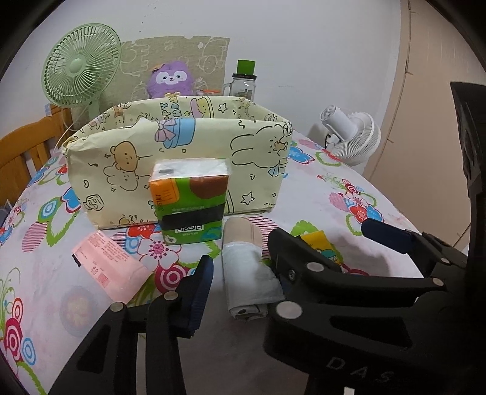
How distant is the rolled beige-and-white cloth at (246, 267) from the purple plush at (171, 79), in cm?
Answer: They're about 52.8 centimetres apart.
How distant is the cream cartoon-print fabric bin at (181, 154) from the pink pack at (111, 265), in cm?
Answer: They're about 10.3 centimetres apart.
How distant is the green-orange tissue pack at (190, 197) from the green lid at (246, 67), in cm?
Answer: They're about 50.1 centimetres apart.
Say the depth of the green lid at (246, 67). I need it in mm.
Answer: Looks like 416 millimetres.
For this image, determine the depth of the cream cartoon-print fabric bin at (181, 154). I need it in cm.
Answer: Around 12.5 centimetres.
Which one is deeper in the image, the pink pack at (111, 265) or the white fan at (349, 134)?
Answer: My answer is the white fan.
